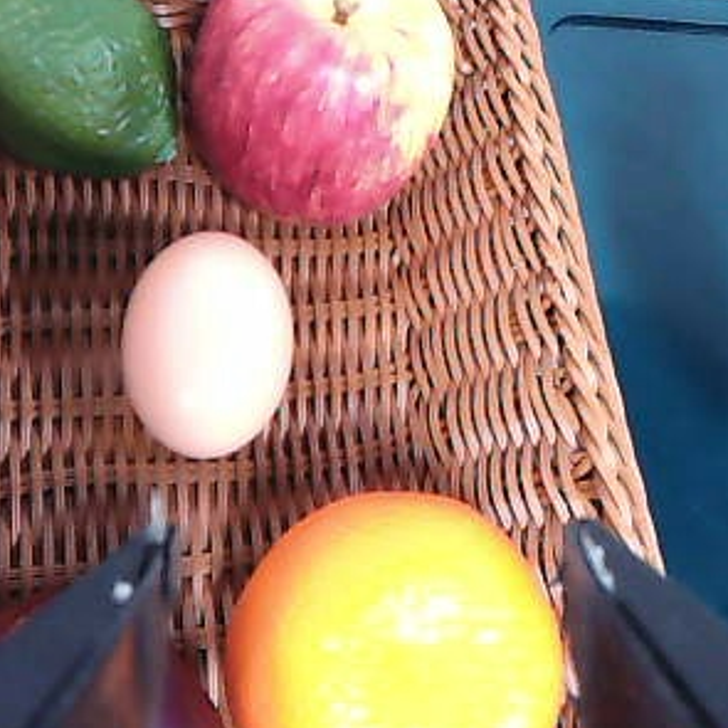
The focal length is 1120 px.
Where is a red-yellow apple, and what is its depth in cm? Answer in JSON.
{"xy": [326, 48], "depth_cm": 27.8}
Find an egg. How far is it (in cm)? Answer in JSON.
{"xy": [206, 336], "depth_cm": 27.4}
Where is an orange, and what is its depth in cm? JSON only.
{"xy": [391, 652], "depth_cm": 24.0}
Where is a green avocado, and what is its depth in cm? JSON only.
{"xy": [18, 28], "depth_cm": 27.5}
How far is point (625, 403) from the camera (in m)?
0.362
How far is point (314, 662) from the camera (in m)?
0.240
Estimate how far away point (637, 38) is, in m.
0.421
